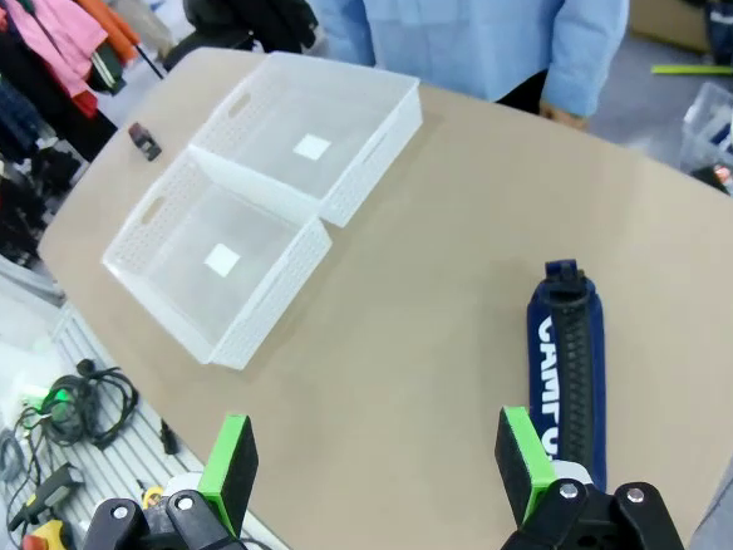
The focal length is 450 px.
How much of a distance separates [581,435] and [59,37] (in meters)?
1.99

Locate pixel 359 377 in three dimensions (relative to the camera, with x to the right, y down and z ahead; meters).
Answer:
(-0.007, 0.109, 0.479)

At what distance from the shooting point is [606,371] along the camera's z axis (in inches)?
15.73

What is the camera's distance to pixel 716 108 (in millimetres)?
1368

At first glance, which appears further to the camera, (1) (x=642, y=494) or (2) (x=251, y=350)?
(2) (x=251, y=350)

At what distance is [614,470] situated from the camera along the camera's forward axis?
1.169 feet

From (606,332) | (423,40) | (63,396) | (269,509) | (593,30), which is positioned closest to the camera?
(606,332)

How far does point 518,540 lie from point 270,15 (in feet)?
7.81

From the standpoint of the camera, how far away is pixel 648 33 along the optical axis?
166.2 cm

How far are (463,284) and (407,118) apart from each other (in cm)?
23.1

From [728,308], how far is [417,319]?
1.144ft

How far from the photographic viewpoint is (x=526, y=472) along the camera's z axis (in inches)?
4.02

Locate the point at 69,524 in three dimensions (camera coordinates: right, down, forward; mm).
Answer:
(-578, 475, 655)

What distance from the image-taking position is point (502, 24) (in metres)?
0.55

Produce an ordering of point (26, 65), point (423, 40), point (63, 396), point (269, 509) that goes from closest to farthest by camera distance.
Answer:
point (269, 509) < point (423, 40) < point (63, 396) < point (26, 65)

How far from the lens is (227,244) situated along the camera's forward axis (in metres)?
0.62

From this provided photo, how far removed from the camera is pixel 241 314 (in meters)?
0.47

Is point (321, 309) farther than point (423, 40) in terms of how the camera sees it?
No

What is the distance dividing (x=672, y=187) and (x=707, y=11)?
5.740 ft

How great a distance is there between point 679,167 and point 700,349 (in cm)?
140.6

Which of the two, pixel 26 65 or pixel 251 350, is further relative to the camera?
pixel 26 65

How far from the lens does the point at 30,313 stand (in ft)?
5.74

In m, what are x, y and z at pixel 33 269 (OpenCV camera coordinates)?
(-2.059, -0.055, 2.298)
